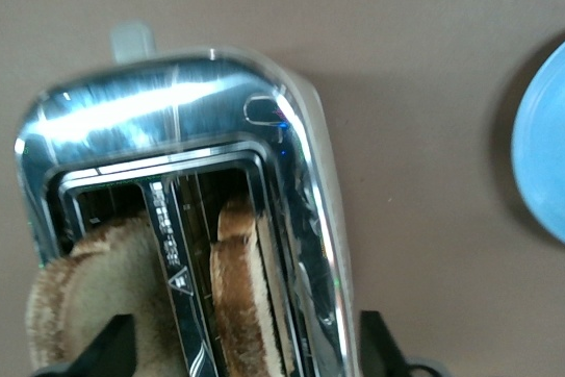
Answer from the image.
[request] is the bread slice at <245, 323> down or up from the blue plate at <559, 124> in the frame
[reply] down
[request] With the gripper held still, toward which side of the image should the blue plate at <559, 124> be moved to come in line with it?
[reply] left
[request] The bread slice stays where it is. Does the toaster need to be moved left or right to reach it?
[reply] right
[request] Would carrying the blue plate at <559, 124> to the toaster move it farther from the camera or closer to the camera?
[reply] closer
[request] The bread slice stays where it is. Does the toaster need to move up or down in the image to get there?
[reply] down
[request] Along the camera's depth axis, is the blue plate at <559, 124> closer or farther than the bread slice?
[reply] farther
